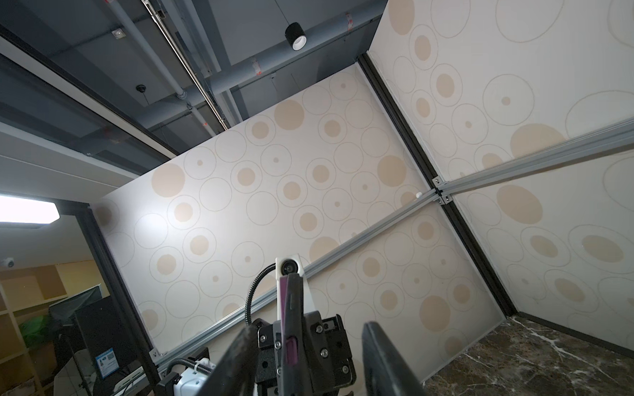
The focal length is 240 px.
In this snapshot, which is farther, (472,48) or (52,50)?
(52,50)

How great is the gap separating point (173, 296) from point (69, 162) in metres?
2.279

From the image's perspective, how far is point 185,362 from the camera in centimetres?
43.9

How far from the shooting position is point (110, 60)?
234.8 centimetres

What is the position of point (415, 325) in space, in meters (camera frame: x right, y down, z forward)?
(0.317, 0.387, 0.783)

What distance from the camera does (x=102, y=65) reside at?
2340 mm

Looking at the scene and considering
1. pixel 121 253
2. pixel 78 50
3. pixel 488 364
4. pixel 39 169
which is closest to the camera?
pixel 488 364

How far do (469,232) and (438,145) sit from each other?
11.64 inches

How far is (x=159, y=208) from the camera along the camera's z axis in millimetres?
748

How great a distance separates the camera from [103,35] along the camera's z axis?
2138mm

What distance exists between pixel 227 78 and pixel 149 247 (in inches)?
84.96

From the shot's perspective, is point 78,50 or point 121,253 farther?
point 78,50

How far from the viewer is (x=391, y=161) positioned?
0.857 meters

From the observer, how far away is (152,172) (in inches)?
29.91

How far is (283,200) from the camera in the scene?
797mm

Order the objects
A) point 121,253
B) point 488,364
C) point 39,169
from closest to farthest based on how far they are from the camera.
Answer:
point 488,364, point 121,253, point 39,169

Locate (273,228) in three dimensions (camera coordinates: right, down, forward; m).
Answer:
(-0.144, 0.094, 0.781)

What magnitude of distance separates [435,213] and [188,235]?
2.710ft

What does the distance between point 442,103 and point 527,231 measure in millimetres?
382

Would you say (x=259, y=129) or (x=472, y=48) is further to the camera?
(x=259, y=129)

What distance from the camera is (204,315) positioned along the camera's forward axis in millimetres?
722

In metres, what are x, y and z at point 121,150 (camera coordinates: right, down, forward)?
(-2.176, -0.496, 2.606)

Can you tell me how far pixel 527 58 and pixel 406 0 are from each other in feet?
1.104
